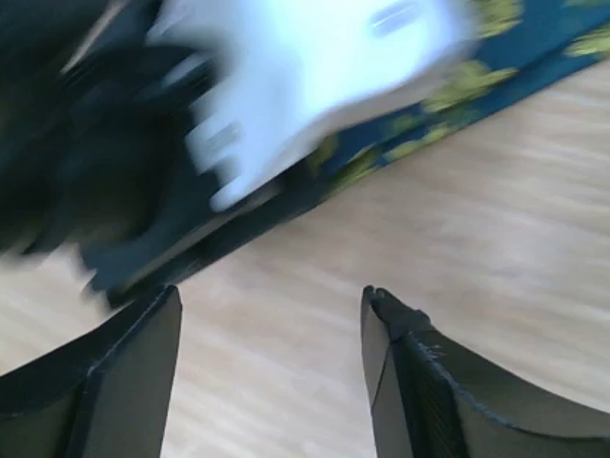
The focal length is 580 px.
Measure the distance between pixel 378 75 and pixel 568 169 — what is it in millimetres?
139

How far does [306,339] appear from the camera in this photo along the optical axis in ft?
0.883

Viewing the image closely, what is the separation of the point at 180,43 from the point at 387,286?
145 mm

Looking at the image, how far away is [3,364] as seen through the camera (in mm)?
343

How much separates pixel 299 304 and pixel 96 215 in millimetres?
135

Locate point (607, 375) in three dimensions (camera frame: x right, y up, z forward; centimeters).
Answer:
(11.5, -5.5, 22.2)

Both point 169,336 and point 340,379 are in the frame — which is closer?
point 169,336

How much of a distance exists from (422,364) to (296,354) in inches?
6.99

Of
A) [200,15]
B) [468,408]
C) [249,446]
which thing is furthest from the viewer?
[249,446]

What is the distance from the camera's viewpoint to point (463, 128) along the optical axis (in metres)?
0.252

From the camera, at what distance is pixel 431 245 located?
0.252 m

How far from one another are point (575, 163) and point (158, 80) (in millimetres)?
166

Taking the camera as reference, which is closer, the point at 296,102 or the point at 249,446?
the point at 296,102

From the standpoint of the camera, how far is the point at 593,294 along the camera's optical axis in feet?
0.743

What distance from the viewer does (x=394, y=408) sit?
0.111 meters

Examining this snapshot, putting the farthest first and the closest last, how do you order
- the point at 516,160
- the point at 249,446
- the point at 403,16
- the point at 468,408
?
the point at 249,446, the point at 516,160, the point at 403,16, the point at 468,408

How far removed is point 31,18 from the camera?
0.239 feet

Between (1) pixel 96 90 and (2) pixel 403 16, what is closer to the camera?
(2) pixel 403 16

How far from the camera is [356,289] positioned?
0.862 ft

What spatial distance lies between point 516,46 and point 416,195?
0.074m

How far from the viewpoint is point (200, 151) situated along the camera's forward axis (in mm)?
163

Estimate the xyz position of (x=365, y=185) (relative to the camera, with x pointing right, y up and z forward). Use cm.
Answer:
(2.7, 2.0, 26.6)

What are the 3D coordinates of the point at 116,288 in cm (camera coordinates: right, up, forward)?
(-6.5, -2.0, 19.5)
